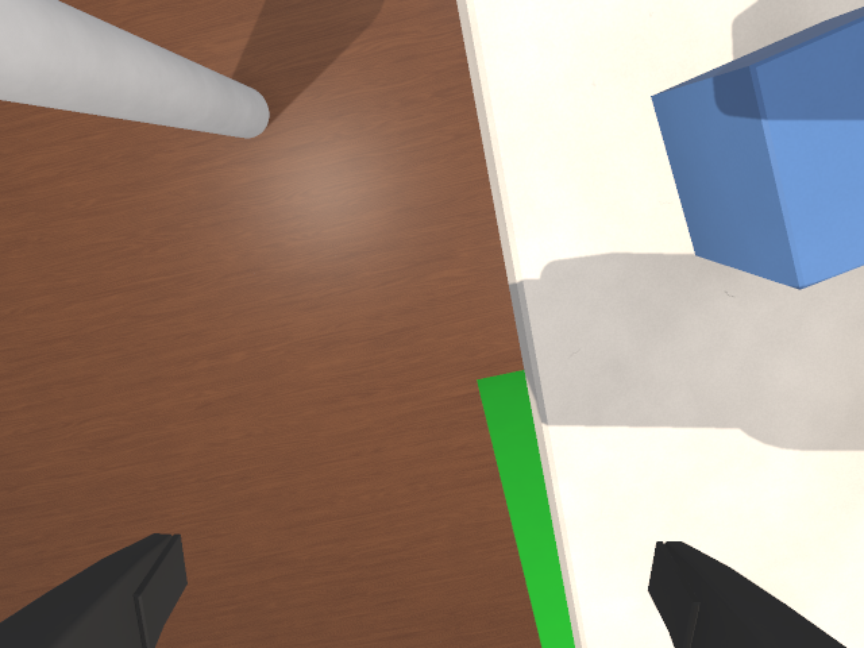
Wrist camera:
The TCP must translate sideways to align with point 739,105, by 7.6 cm right.
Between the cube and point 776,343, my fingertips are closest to the cube.
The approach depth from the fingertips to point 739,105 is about 5.2 cm.
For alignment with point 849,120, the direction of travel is right.
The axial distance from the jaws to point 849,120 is 4.4 cm.
